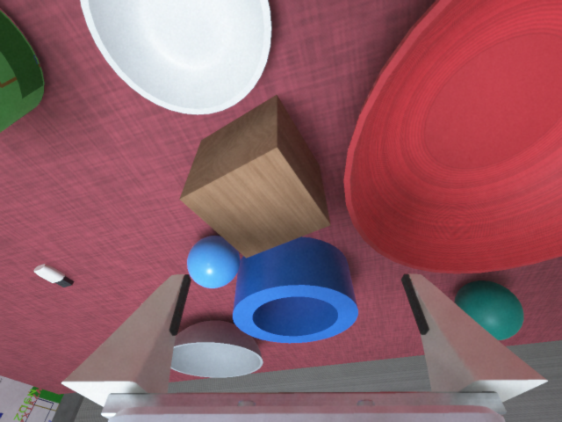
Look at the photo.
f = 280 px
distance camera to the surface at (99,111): 167 mm
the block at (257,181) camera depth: 133 mm
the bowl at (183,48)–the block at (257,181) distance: 77 mm
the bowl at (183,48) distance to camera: 141 mm
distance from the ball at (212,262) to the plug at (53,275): 178 mm
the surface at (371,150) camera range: 163 mm
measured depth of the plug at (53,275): 271 mm
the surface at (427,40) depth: 126 mm
